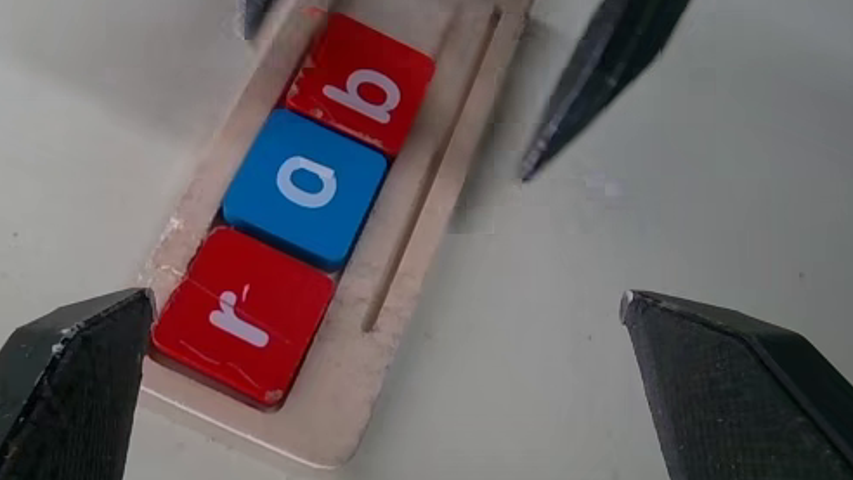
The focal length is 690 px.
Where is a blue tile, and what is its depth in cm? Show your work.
Position in the image: (302, 193)
Edges: (244, 160), (365, 217)
Span in pixels = √((365 - 244)² + (217 - 160)²) = 134 px
Physical span ≈ 3.1 cm
Distance from the camera = focal length · physical span / span in pixels = 690 · 3.1 / 134 = 16.0 cm
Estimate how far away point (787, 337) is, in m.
0.07
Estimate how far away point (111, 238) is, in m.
0.16
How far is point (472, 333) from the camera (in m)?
0.17
